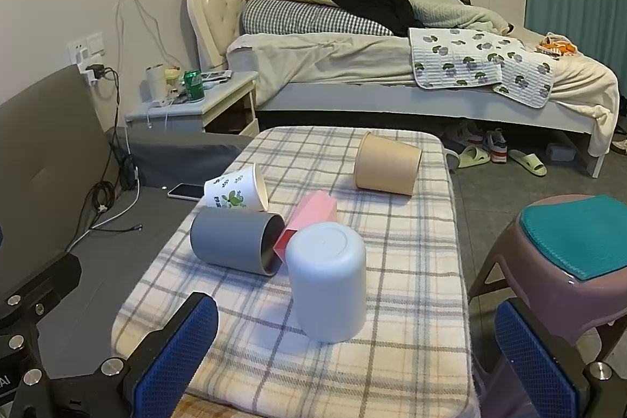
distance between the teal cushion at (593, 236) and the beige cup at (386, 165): 39 cm.
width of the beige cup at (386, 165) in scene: 9 cm.
